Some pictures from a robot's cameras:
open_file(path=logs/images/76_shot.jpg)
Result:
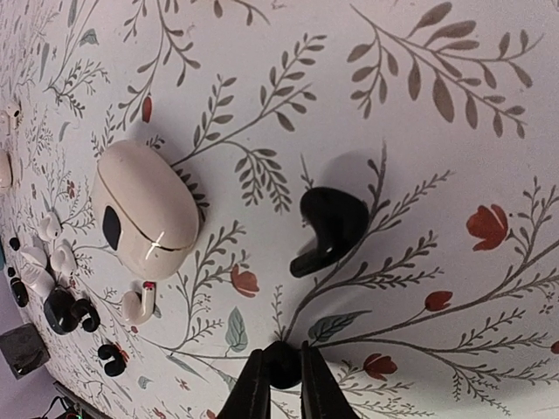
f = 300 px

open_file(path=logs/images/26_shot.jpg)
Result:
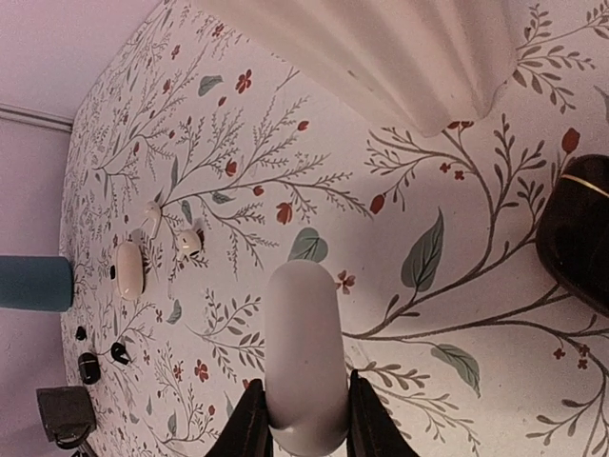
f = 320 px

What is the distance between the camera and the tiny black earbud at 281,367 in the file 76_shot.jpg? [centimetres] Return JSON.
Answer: {"estimate_cm": 7.8}
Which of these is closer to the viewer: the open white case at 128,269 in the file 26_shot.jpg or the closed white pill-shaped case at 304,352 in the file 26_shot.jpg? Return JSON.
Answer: {"estimate": "closed white pill-shaped case"}
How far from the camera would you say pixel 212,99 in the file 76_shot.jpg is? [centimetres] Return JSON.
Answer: {"estimate_cm": 9.4}
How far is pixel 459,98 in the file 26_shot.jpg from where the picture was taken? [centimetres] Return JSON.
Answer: {"estimate_cm": 9.4}
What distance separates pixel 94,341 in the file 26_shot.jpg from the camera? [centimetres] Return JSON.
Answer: {"estimate_cm": 36.4}
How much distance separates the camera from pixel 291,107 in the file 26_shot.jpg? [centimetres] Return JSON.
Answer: {"estimate_cm": 17.1}
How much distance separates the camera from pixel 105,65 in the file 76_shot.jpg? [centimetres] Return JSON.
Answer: {"estimate_cm": 12.0}
